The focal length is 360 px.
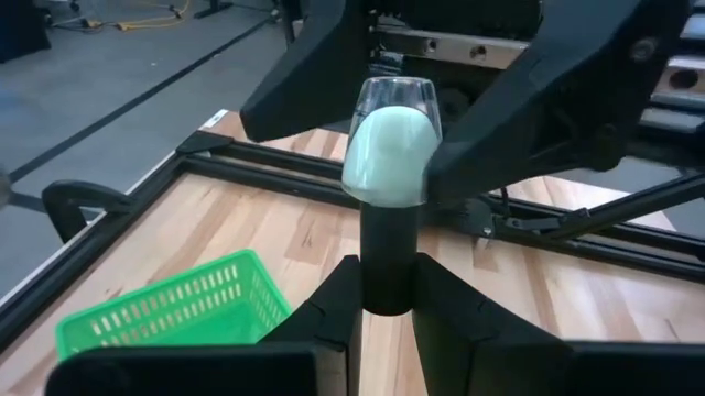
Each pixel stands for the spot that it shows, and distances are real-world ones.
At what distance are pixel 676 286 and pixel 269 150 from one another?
0.571 m

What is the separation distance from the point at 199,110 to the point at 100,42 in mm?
1601

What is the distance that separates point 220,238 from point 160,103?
96.31 inches

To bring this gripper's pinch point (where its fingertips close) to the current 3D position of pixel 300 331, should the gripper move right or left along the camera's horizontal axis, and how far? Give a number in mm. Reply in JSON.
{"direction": "left", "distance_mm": 20}

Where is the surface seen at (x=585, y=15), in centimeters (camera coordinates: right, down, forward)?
(5.9, -4.7, 9.0)

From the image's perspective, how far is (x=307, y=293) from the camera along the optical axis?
14.71 inches

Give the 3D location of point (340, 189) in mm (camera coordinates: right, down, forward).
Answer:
(-19, -16, 490)

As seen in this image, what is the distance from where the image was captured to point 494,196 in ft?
1.632

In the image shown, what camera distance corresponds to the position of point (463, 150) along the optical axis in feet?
0.257

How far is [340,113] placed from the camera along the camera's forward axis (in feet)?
0.471

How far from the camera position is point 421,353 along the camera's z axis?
86 mm

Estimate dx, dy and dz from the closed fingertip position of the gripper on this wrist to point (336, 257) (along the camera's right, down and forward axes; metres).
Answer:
(-0.032, 0.047, 0.305)

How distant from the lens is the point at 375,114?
8.6cm

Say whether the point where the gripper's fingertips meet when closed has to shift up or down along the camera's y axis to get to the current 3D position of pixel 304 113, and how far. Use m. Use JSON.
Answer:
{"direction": "up", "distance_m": 0.049}

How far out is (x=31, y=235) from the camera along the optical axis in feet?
4.785

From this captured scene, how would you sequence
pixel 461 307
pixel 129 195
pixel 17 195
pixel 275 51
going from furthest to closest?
pixel 275 51 → pixel 17 195 → pixel 129 195 → pixel 461 307

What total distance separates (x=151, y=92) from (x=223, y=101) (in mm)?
519

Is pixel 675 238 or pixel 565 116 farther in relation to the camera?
pixel 675 238

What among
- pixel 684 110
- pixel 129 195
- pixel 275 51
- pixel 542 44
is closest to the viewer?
pixel 542 44

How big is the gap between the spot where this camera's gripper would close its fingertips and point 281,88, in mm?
64

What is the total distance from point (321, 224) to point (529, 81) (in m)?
0.382

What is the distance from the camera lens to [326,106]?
0.438ft

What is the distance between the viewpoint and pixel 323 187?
0.490 metres

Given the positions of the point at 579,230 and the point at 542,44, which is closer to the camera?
the point at 542,44

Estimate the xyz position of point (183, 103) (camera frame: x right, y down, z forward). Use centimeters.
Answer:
(-119.8, -68.0, 247.4)

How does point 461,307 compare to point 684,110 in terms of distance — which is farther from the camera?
point 684,110
